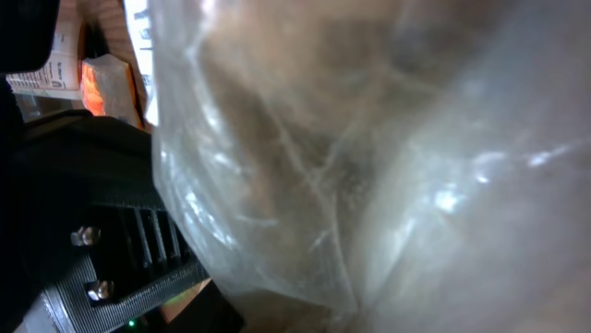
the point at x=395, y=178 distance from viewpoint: 2.9 in
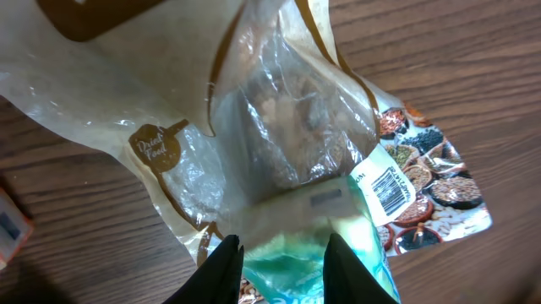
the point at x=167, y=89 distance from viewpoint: 3.6 in
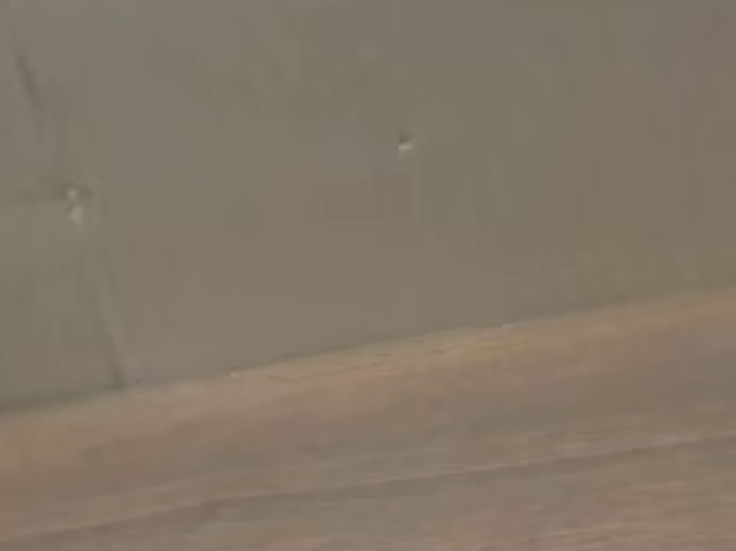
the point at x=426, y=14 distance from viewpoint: 22.6 in
